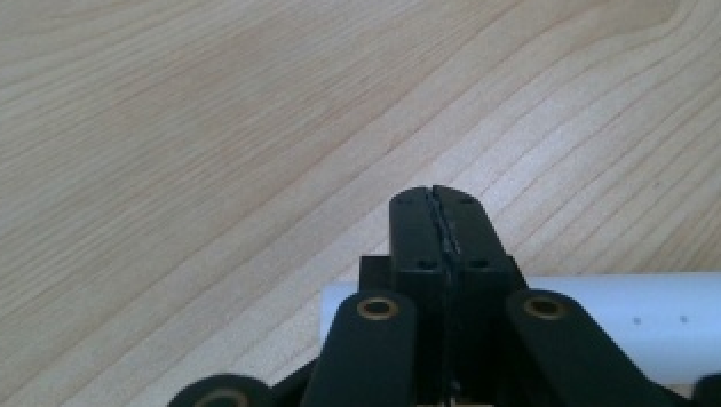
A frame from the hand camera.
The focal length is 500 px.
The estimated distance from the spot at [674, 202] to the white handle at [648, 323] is 4.9 cm.
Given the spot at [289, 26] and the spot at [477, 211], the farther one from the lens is the spot at [289, 26].
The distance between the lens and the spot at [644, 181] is 14.0 cm.
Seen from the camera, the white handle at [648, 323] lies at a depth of 10.5 cm.
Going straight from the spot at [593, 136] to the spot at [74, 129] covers 15.7 cm.
